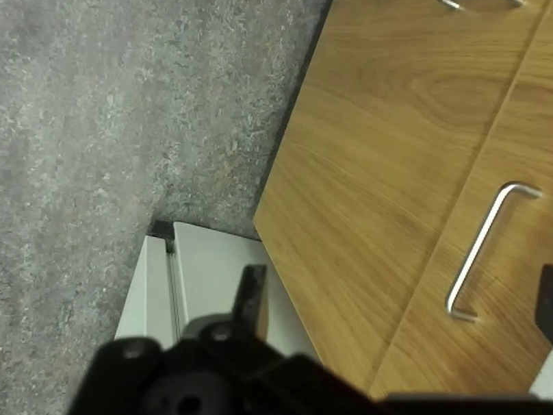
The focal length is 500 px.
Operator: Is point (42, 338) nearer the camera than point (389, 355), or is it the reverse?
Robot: Point (389, 355) is the nearer one.
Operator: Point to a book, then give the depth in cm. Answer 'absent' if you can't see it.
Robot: absent
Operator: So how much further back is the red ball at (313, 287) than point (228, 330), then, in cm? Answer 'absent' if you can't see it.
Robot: absent
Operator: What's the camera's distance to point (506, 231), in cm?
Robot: That's 36.5 cm.
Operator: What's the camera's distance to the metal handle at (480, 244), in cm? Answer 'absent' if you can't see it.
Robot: Roughly 35.4 cm from the viewpoint.
